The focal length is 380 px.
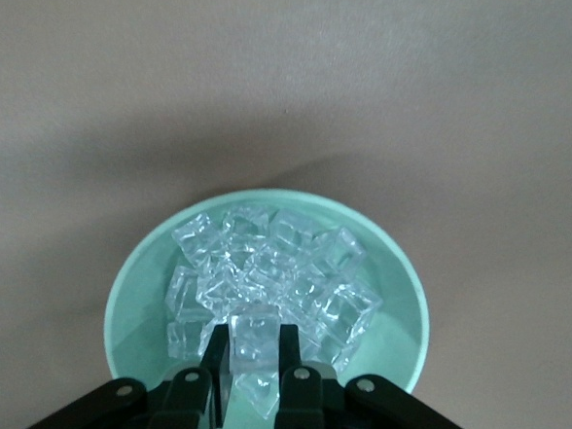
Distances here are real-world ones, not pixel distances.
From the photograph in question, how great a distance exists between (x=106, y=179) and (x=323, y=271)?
11.7 centimetres

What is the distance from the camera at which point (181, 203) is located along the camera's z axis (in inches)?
7.58

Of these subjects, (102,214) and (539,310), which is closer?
(102,214)

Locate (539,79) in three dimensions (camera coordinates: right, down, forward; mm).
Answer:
(124, -66, 183)

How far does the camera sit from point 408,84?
0.181 m

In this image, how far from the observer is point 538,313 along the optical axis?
0.728ft

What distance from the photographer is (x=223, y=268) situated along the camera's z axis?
17.2 centimetres

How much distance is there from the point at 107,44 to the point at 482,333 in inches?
9.98

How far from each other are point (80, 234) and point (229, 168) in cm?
8.6

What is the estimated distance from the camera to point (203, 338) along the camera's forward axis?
7.20 inches

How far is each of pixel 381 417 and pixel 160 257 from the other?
0.111 m

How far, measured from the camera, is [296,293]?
178 mm

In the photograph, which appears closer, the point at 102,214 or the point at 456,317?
the point at 102,214

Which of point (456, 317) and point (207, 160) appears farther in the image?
point (456, 317)

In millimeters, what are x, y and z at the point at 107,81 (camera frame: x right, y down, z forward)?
(-84, -63, 173)

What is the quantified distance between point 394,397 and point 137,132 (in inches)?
6.15

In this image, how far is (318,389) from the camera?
0.111m

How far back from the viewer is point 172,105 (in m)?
0.178

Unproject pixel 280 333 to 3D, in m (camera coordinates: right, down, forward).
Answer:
(-0.002, 0.047, 0.149)

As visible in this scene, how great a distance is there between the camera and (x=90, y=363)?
8.56 inches

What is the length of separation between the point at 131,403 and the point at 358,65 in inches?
6.40
